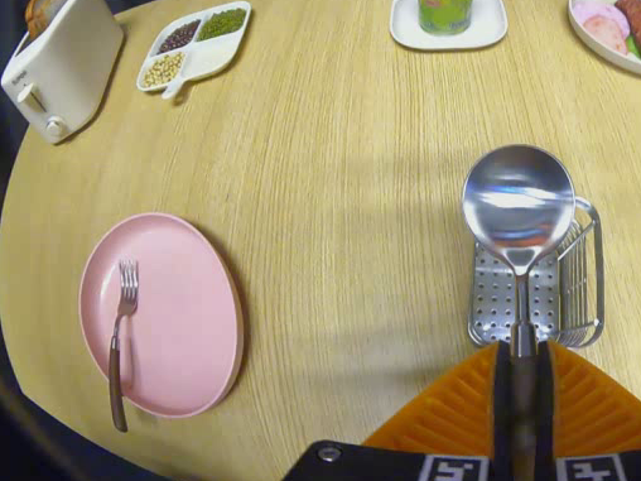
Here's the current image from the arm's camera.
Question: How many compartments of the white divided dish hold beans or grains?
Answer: Three compartments of the dish hold beans or grains.

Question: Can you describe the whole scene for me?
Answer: A gripper with orange fingers holds a shiny metal utensil with a round bowl over a light wood-grain table. A pink plate is on the left and a perforated metal basket is on the right. Along the far side are a white toaster, a divided dish of beans or grains, a green container on a white tray, and part of a plate of food.

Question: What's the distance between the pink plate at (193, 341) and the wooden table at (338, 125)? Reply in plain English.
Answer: That's roughly 27.6 cm.

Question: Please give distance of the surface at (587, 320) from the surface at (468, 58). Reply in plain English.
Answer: They're about 34.0 cm apart.

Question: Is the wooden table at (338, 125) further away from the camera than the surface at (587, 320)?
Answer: Yes

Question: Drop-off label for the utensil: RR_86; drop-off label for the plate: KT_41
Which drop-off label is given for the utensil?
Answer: RR_86

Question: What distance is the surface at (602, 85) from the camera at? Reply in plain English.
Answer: Maybe 33.3 cm.

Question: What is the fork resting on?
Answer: The fork is resting on the pink plate, with its handle hanging over the edge.

